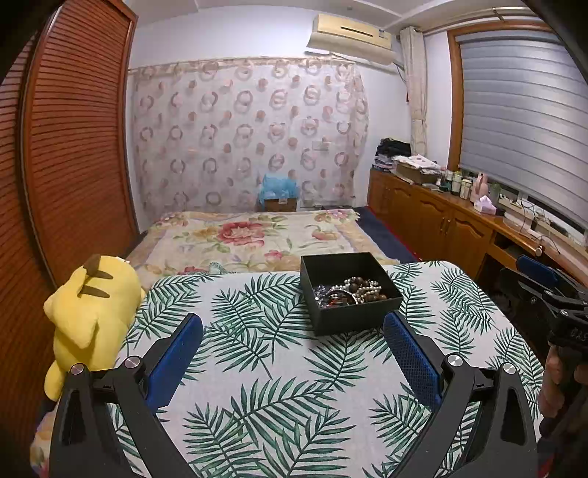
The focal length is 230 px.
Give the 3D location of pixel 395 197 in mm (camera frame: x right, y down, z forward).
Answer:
(928, -481, 1868)

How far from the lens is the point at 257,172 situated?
2.041 metres

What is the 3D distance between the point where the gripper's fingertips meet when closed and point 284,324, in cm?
20.3

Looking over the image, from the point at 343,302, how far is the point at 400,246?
959 mm

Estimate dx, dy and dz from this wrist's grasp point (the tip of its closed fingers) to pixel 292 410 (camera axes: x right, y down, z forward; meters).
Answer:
(-0.001, 0.141, 0.072)

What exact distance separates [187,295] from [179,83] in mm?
2110

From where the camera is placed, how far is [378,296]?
0.339 m

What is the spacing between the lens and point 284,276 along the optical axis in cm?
41.4

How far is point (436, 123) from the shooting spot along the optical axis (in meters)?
1.597

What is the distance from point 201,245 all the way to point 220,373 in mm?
947

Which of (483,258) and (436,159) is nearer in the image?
(483,258)

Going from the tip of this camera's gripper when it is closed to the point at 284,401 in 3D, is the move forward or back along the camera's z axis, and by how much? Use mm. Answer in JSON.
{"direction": "forward", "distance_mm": 83}

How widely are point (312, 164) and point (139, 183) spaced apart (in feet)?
5.705

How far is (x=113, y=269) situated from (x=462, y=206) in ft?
5.920

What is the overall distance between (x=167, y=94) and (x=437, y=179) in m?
2.498

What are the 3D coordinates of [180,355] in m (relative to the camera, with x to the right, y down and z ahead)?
(-0.049, 0.046, 0.082)

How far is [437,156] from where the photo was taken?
170.4 cm

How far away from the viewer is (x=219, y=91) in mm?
1584

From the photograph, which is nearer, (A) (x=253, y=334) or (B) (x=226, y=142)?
(A) (x=253, y=334)

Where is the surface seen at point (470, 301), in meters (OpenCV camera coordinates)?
(0.357, 0.104, 0.346)

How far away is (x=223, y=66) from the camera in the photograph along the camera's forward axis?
146.4cm

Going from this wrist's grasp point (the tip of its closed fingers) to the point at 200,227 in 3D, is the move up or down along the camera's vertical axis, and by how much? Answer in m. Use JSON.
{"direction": "up", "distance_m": 0.167}

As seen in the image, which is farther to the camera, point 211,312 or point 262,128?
point 262,128

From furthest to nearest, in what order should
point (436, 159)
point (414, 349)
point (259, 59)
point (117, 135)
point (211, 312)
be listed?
1. point (436, 159)
2. point (259, 59)
3. point (117, 135)
4. point (211, 312)
5. point (414, 349)

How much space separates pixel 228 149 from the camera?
187.0 cm

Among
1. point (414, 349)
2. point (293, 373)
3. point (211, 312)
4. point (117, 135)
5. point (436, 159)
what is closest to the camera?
point (414, 349)

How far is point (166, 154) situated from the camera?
68.34 inches
